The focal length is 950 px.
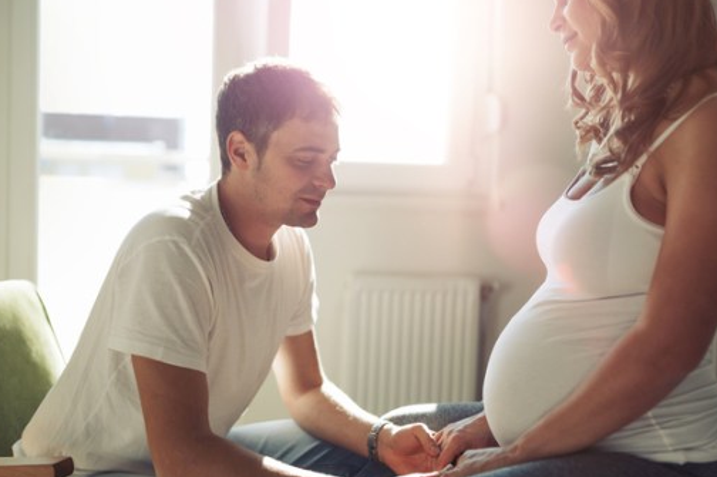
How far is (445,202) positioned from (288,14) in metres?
0.74

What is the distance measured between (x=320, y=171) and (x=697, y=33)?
67 cm

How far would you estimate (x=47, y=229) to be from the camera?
2.83 meters

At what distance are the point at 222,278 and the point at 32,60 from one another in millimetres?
1470

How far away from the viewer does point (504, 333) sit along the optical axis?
1.47 m

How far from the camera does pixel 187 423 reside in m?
1.41

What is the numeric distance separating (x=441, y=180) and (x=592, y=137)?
1.36 meters

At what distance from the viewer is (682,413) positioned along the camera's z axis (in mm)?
1273

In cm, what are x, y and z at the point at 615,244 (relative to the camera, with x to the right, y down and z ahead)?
(34, 1, 128)

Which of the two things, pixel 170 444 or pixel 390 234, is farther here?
pixel 390 234

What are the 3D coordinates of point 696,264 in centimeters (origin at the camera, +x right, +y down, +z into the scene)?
(41, 3, 118)

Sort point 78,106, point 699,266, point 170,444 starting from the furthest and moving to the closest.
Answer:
1. point 78,106
2. point 170,444
3. point 699,266

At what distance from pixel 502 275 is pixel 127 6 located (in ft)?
4.61

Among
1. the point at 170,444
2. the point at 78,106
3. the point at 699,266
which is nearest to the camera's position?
the point at 699,266

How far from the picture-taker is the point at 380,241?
9.55ft

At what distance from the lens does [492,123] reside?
2961 mm

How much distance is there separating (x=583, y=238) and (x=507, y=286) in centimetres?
173

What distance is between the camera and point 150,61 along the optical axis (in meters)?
2.80

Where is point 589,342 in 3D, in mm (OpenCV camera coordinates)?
(316, 142, 1315)

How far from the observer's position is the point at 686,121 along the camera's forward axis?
1233 millimetres

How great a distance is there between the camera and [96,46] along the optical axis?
279 centimetres

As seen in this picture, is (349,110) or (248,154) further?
(349,110)
